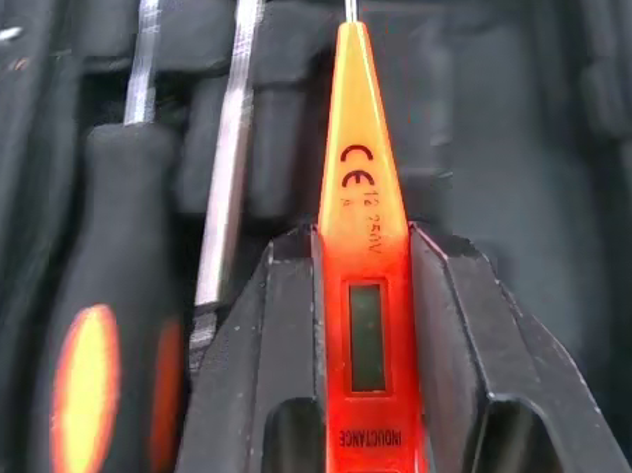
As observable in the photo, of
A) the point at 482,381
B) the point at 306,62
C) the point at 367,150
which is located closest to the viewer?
the point at 482,381

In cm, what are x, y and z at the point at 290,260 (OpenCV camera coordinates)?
(-0.4, 0.4, 8.4)

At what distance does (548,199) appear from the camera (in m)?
0.119

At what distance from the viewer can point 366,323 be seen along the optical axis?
90 mm

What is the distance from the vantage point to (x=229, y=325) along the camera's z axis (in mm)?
71

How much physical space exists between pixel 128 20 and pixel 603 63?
4.05 inches

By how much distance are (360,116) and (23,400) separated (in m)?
0.079

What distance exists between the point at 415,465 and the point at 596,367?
0.047m

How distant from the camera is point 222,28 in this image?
118mm

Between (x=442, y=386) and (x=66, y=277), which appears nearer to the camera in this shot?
(x=442, y=386)

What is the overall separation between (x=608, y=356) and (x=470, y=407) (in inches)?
2.40

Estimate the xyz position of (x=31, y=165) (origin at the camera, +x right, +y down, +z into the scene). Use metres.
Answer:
(-0.057, -0.014, 0.110)

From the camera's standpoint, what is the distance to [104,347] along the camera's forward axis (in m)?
0.097

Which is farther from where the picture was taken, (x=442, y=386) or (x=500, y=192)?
(x=500, y=192)

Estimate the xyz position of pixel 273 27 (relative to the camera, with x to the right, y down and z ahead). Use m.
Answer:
(-0.009, -0.045, 0.117)

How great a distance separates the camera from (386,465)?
87 mm

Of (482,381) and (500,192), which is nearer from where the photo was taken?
(482,381)

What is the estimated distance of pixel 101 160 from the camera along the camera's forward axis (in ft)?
0.357

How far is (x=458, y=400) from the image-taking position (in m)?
0.067

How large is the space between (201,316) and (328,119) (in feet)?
0.150

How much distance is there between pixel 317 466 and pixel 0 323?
0.070 metres

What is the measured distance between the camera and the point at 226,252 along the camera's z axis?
0.347 ft

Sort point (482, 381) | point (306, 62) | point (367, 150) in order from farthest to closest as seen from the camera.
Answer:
point (306, 62) → point (367, 150) → point (482, 381)
